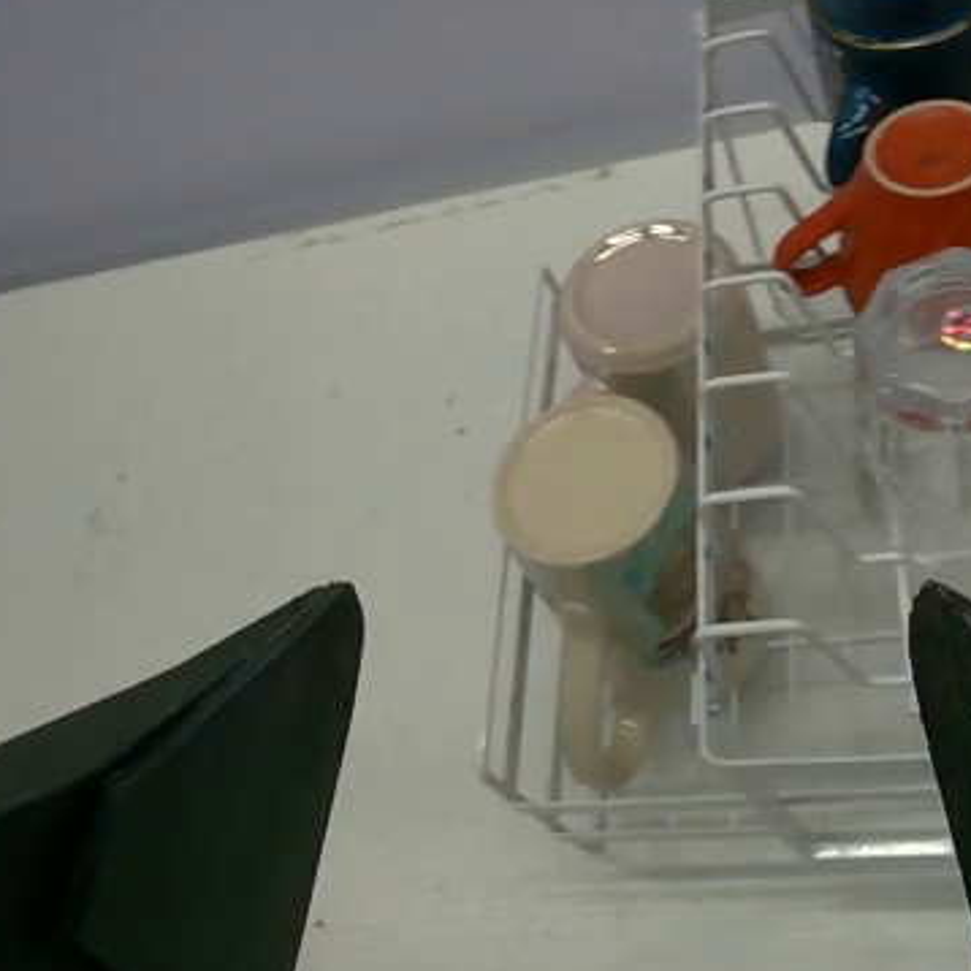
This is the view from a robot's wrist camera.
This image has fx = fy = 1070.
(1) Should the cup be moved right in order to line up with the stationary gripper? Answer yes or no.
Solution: No.
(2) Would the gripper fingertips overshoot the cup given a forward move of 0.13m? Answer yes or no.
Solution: No.
